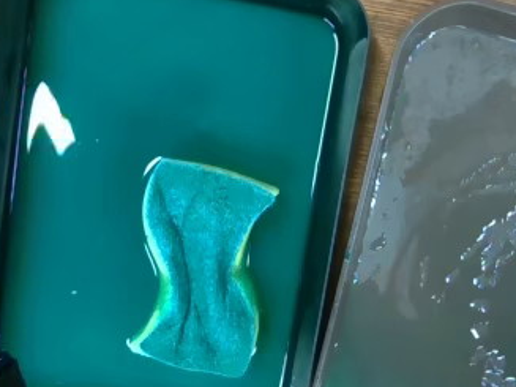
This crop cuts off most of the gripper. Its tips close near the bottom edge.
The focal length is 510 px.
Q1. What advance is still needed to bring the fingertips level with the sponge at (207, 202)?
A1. About 17.2 centimeters.

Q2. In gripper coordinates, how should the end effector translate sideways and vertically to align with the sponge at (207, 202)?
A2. Left 3.8 centimeters and down 5.0 centimeters.

